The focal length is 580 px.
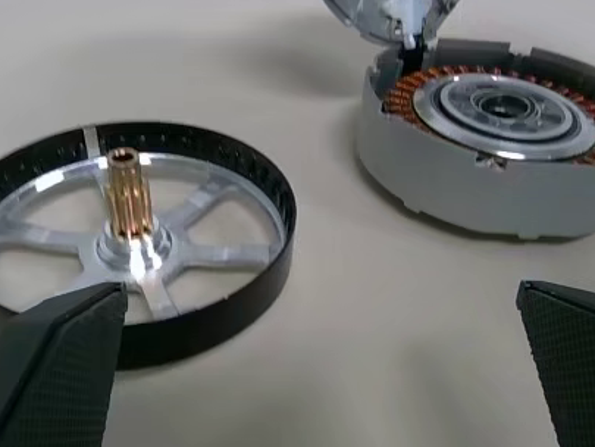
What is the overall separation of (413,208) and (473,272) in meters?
0.03

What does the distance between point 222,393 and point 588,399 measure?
0.241ft

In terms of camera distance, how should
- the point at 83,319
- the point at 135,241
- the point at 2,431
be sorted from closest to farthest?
1. the point at 2,431
2. the point at 83,319
3. the point at 135,241

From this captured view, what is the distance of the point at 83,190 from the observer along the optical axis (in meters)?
0.17

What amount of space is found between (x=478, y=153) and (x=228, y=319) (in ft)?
0.27

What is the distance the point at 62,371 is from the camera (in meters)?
0.07

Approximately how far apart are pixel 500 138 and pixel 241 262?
8.9cm

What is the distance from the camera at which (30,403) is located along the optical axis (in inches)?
2.47

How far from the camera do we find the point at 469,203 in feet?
0.56

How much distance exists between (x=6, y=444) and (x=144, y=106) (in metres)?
0.19

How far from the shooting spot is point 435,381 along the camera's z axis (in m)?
0.13

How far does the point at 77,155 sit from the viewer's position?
17.6 centimetres

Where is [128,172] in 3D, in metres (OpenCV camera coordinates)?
(-0.041, -0.012, 0.140)

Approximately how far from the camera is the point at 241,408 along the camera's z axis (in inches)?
4.87

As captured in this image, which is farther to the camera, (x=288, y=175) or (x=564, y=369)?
(x=288, y=175)

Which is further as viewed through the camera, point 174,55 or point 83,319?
point 174,55

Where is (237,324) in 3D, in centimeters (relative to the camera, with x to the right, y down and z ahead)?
(-1.4, 2.4, 13.7)

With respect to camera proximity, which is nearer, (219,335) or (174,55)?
(219,335)

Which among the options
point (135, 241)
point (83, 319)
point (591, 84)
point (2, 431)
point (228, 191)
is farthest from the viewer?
point (591, 84)

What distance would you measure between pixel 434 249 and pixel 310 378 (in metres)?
0.06

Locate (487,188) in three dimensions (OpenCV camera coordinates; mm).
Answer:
(53, -9, 165)

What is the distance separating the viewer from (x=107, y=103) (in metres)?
0.23

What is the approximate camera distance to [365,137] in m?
0.19
